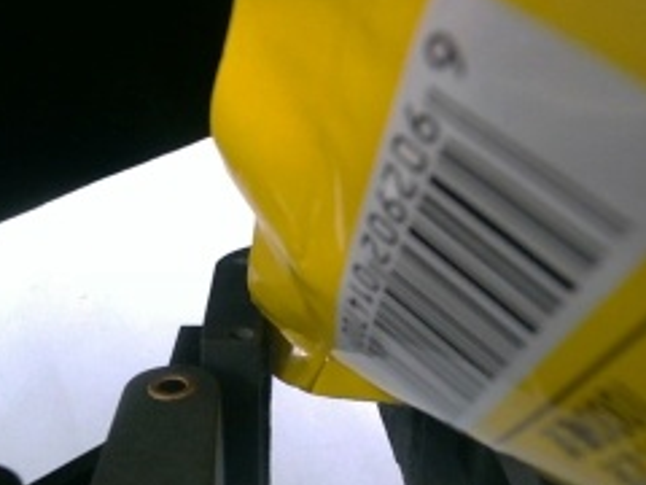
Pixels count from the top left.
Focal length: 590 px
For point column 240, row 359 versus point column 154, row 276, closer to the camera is point column 240, row 359.
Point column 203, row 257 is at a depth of 30.4 cm.
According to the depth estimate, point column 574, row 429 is 6.9 cm from the camera.
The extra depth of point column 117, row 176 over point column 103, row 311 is 7.9 cm.
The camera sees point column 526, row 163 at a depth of 4.7 cm.
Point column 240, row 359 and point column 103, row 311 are 22.5 cm apart.
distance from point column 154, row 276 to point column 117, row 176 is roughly 9.8 cm
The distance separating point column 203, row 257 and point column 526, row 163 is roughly 27.0 cm.
